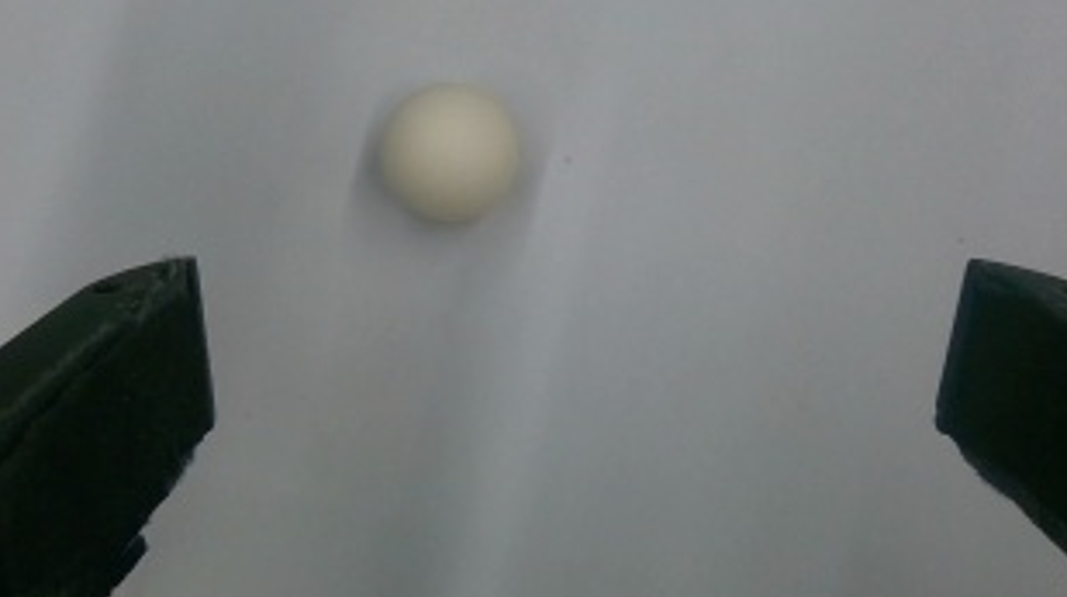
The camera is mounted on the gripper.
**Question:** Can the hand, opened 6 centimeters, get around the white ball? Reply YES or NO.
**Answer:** YES.

